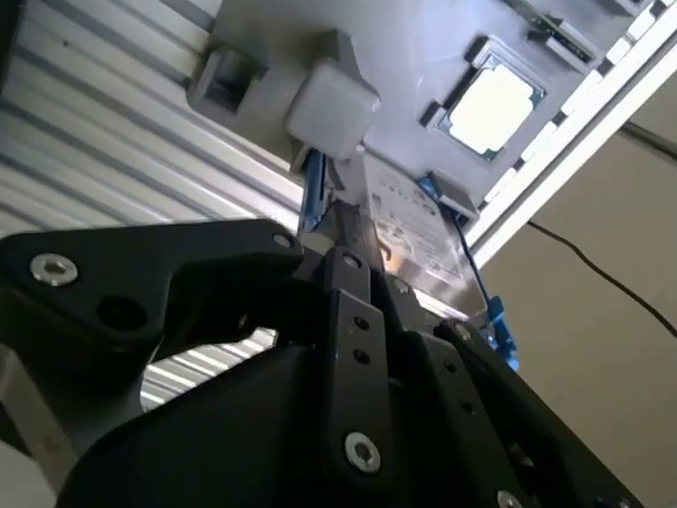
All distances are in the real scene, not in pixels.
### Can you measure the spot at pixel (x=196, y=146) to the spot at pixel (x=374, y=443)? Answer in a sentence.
Taking depth into account, the spot at pixel (x=196, y=146) and the spot at pixel (x=374, y=443) are 295 mm apart.

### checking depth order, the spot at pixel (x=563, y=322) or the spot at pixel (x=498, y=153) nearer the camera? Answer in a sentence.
Between the spot at pixel (x=498, y=153) and the spot at pixel (x=563, y=322), the nearer to the camera turns out to be the spot at pixel (x=498, y=153).

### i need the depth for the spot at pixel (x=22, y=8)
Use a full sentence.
The distance from the camera to the spot at pixel (x=22, y=8) comes out to 268 mm.

